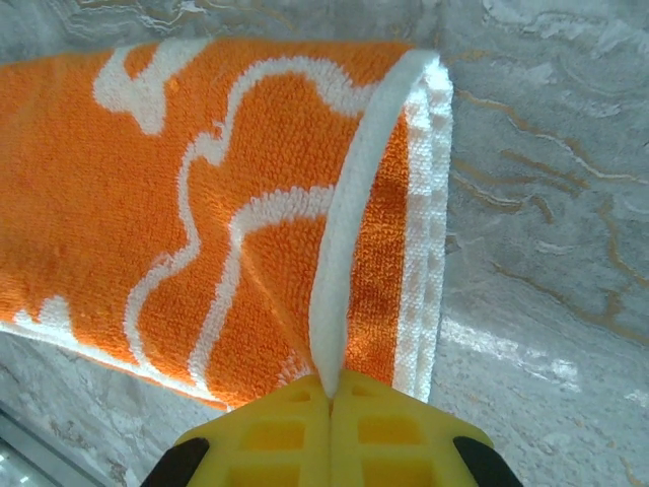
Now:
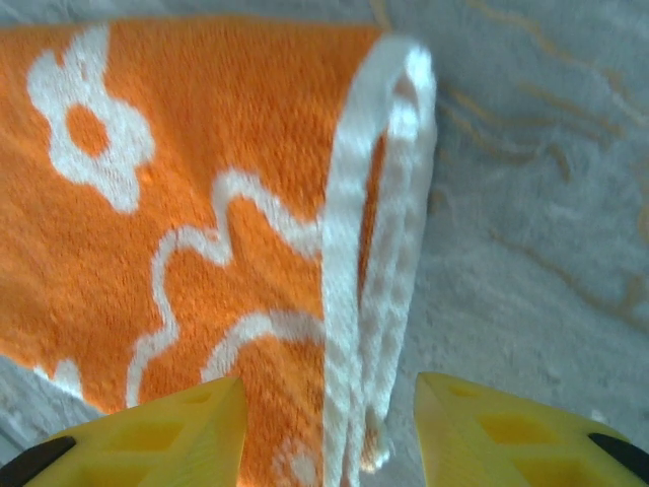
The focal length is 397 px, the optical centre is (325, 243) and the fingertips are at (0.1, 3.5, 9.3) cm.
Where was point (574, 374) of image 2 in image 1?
[575, 374]
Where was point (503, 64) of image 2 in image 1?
[489, 137]
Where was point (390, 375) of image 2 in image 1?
[426, 387]
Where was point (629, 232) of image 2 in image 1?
[602, 260]
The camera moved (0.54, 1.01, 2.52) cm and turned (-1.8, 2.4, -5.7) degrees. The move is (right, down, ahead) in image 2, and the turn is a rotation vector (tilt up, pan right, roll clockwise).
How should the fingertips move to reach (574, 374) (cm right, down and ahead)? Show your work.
Match in image 1: (575, 374)
Lens distortion: small
Corrected for the turn = (575, 374) rotated by (1.8, -2.4, 5.7) degrees = (537, 380)
Disparity in x = 537 − 574 = -37 px
Pixels from centre = 537 − 325 = 212 px
Depth = (focal length × move right − pixels from centre × move ahead) / disparity = (397 × 0.54 − 212 × 2.52) / (-37) = (214.38 − 534.24) / (-37) = -319.86 / (-37) = 8.6 cm
Right of the camera = (x − centre x) × depth / focal length = (574 − 325) × 8.6 / 397 = 5.4 cm
Down from the camera = (y − centre y) × depth / focal length = (374 − 243) × 8.6 / 397 = 2.8 cm
From the fingertips = (right, down, depth) − fingertips = (5.4, 2.8, 8.6) − (0.1, 3.5, 9.3) = (5.3, -0.7, -0.7) cm
Would the fingertips close on that exact spot? no
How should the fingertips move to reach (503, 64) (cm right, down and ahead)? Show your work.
Match in image 1: (489, 137)
Lens distortion: small
Corrected for the turn = (489, 137) rotated by (1.8, -2.4, 5.7) degrees = (481, 141)
Disparity in y = 141 − 64 = 77 px
Pixels from centre = 141 − 243 = -102 px
Depth = (focal length × move down − pixels from centre × move ahead) / disparity = (397 × 1.01 − (-102) × 2.52) / 77 = (400.97 − (-257.04)) / 77 = 658.01 / 77 = 8.5 cm
Right of the camera = (x − centre x) × depth / focal length = (503 − 325) × 8.5 / 397 = 3.8 cm
Down from the camera = (y − centre y) × depth / focal length = (64 − 243) × 8.5 / 397 = -3.8 cm
From the fingertips = (right, down, depth) − fingertips = (3.8, -3.8, 8.5) − (0.1, 3.5, 9.3) = (3.7, -7.3, -0.8) cm
Would the fingertips close on that exact spot? no
